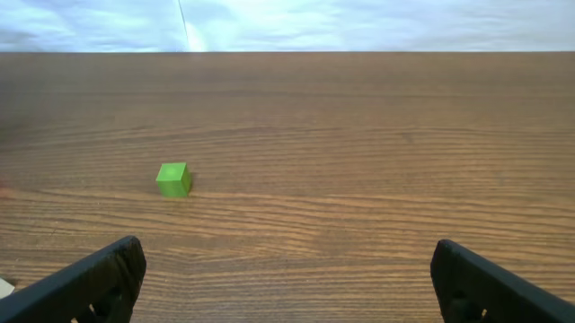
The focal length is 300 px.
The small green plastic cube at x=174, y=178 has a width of 3.5 cm.
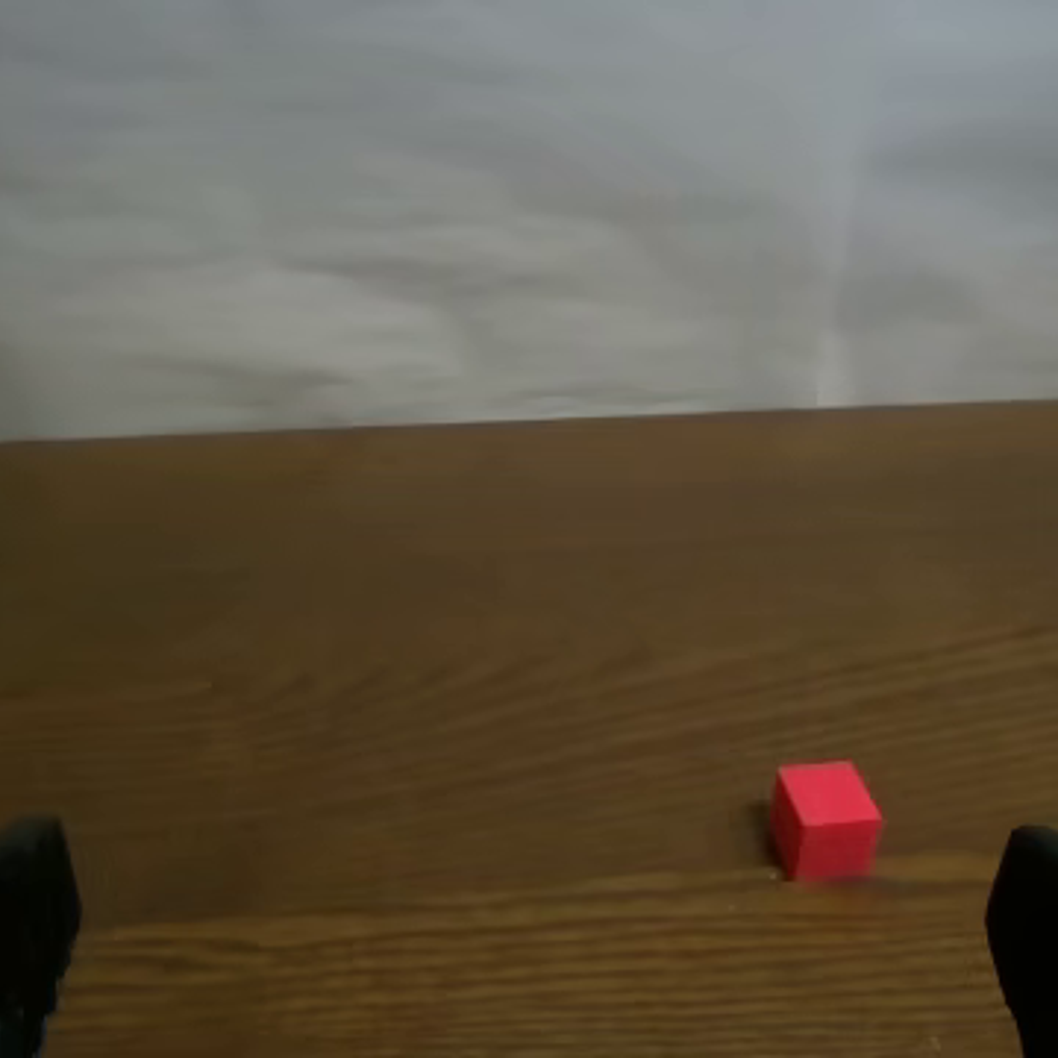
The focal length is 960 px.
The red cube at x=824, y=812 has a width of 3.5 cm.
